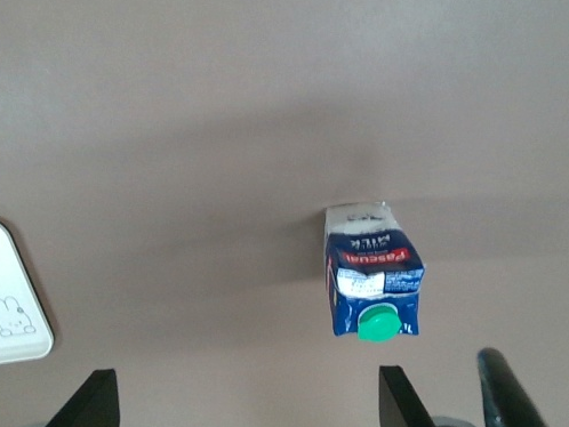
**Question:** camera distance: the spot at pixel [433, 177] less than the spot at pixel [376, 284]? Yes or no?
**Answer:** No

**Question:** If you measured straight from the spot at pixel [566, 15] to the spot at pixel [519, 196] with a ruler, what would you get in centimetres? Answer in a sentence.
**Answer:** A string stretched from the spot at pixel [566, 15] to the spot at pixel [519, 196] would measure 19.3cm.

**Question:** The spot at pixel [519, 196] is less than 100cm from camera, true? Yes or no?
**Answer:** Yes

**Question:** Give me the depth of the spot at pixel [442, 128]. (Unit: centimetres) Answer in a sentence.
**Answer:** Relative to the camera, the spot at pixel [442, 128] sits at a depth of 49.6cm.

